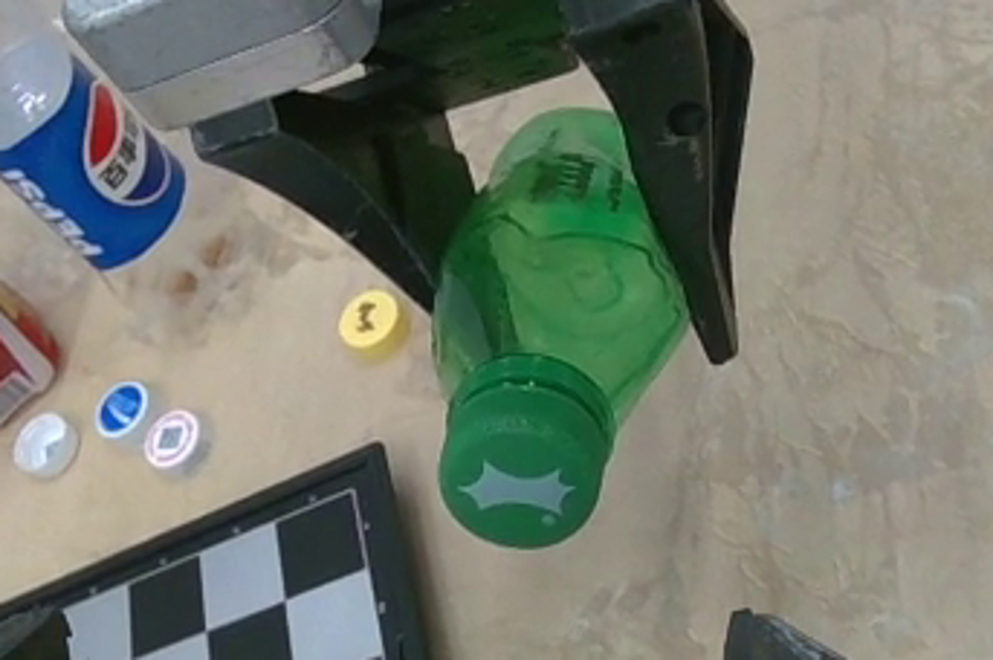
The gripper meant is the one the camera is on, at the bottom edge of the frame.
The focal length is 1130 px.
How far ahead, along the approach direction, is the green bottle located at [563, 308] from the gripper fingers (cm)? 9.3 cm.
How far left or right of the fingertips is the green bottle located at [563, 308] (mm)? 30 mm right.
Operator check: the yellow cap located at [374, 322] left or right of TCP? Left.
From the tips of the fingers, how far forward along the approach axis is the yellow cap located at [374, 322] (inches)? 11.4 in.
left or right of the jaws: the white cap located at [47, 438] Left.
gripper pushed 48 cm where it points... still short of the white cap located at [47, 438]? No.
